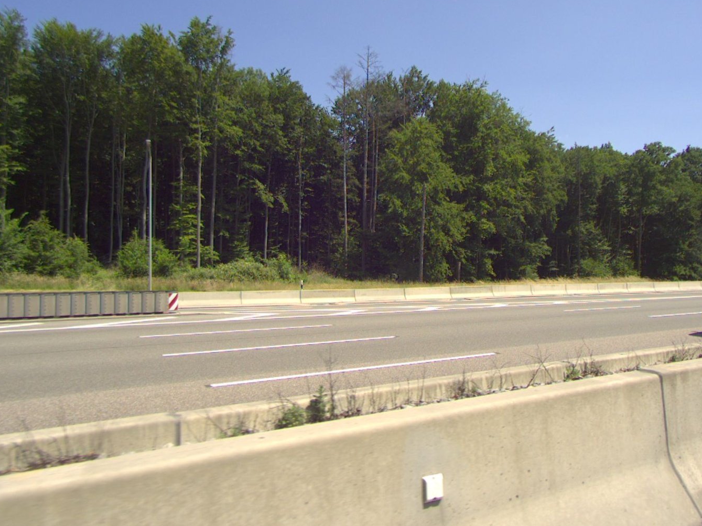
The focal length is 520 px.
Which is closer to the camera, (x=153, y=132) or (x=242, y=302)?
(x=242, y=302)

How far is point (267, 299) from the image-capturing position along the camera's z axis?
29735 mm

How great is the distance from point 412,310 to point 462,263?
151 feet

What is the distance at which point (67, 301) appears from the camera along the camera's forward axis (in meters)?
19.2

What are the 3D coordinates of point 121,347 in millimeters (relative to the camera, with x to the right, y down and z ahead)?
(-5021, 1773, 11161)

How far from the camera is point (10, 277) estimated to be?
3667 cm

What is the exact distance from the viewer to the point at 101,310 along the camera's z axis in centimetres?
2010

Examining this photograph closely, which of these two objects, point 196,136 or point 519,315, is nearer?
point 519,315

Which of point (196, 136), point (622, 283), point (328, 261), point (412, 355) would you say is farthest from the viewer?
point (328, 261)

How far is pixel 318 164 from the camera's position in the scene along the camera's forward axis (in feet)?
260

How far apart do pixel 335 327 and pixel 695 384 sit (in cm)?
1209

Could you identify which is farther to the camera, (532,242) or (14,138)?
(532,242)

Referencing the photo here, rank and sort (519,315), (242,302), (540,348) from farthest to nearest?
1. (242,302)
2. (519,315)
3. (540,348)

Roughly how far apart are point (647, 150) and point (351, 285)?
228 feet

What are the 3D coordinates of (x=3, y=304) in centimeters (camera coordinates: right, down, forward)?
(-1256, 142, 1828)

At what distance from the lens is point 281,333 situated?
1373cm

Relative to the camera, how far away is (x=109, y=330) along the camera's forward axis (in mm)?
14395

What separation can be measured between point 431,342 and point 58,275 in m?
35.1

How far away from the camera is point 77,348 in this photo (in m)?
11.1

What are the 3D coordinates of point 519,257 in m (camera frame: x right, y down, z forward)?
(24.68, -0.77, 76.29)

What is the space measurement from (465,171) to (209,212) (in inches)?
1284

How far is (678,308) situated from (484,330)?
1208 centimetres

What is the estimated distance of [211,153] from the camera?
64.5 meters
